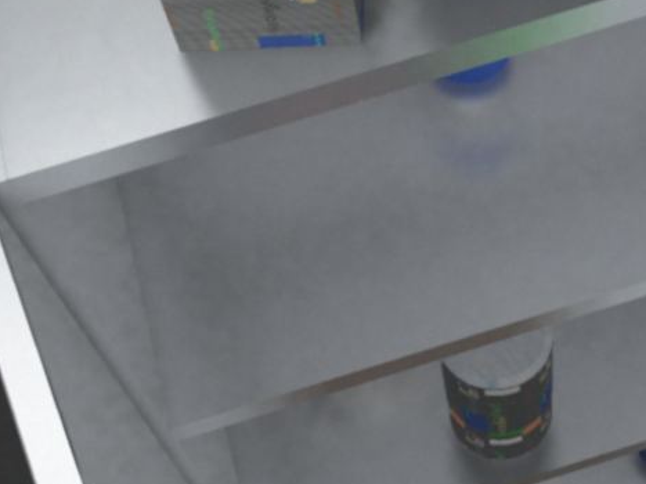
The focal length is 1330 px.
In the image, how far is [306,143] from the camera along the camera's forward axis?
0.717 metres

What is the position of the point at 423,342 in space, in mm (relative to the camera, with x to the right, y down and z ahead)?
(49, 49, 649)

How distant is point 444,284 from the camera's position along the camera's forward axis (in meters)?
0.663

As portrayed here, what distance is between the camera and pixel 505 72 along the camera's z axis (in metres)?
0.721

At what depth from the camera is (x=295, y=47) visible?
462mm

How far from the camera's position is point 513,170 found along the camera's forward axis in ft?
2.263

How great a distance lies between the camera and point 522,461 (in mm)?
848

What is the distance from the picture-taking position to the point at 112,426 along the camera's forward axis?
50.8 centimetres

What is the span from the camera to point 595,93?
70.6cm

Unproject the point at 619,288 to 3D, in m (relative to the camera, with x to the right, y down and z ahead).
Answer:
(0.145, 0.023, 0.648)

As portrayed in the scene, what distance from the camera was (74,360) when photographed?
1.582 ft
